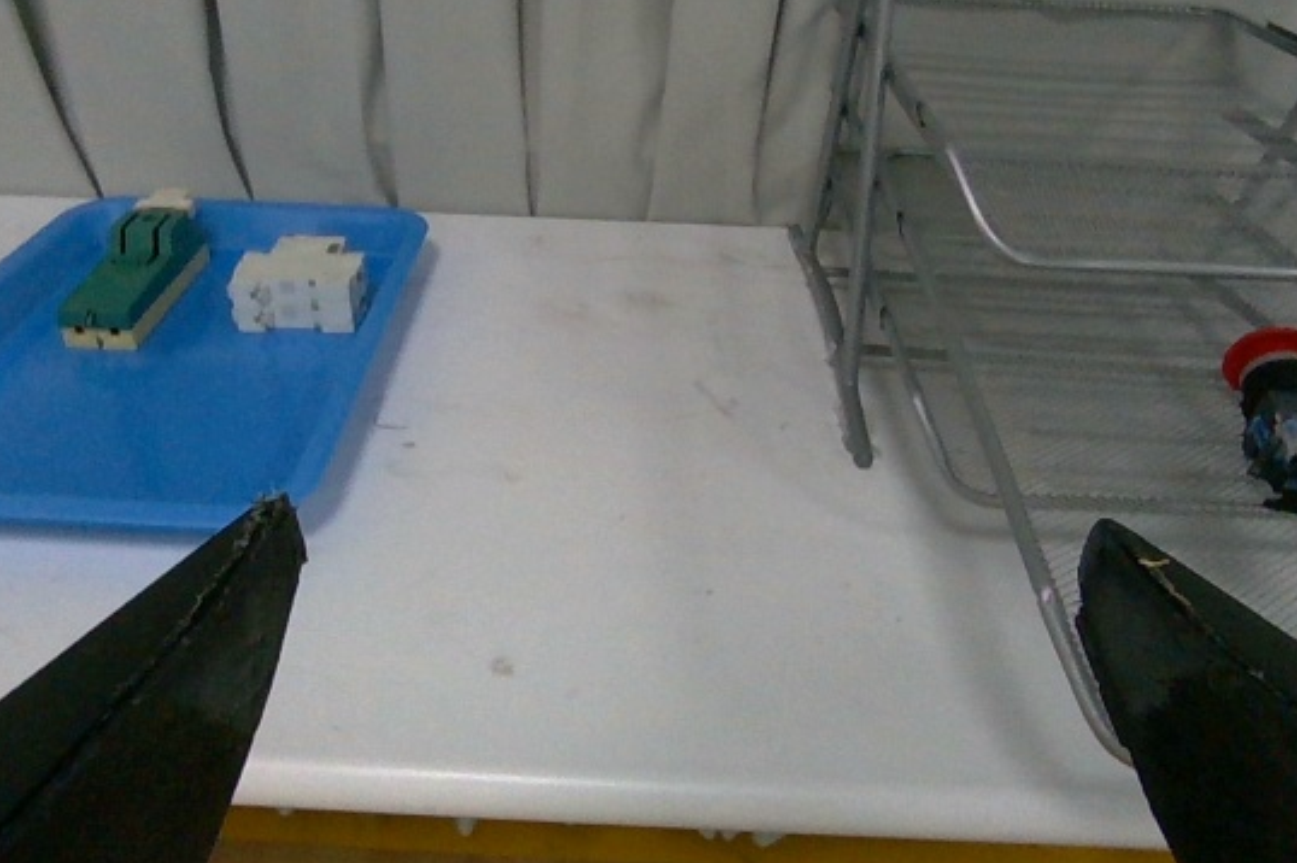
Q1. Which way should the camera pan to push the blue tray seen at 37,415 further from the centre of the view, right or left?
A1. Right.

Q2. Assuming grippers parked at each side edge of the image and the closer one picks things up, will the right gripper pick up the white component seen at 302,292?
A2. No.

